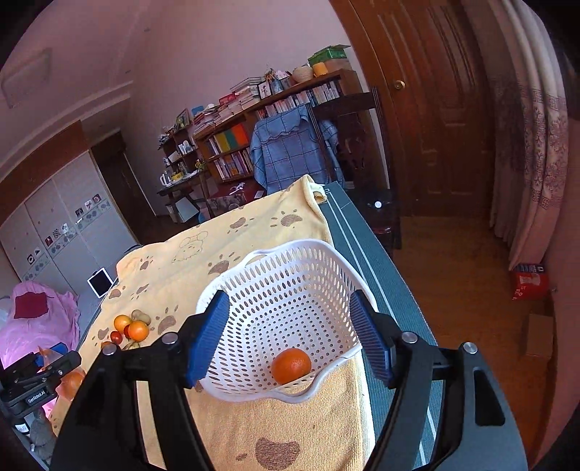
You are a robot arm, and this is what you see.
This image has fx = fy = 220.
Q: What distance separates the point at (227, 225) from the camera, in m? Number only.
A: 0.548
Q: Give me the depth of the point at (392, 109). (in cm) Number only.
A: 111.2
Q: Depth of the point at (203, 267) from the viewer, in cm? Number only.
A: 42.0
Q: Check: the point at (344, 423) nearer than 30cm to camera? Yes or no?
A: yes
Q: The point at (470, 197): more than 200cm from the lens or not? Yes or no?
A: no
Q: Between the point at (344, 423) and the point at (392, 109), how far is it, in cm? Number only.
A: 149.6
